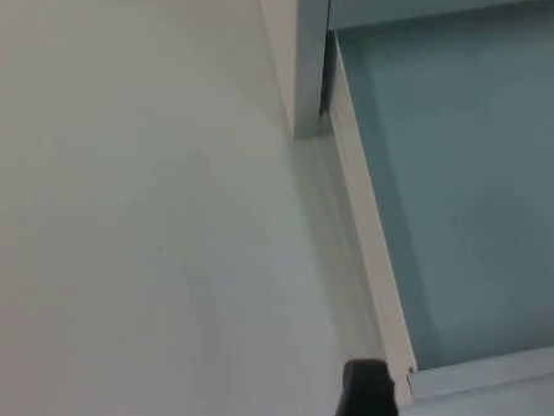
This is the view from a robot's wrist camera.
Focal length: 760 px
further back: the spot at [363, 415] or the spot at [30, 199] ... The spot at [30, 199].
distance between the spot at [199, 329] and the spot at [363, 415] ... 32.2 cm.
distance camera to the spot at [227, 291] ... 42.2 cm.
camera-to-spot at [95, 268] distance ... 42.8 cm.
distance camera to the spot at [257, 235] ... 43.8 cm.
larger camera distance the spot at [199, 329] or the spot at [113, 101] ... The spot at [113, 101].
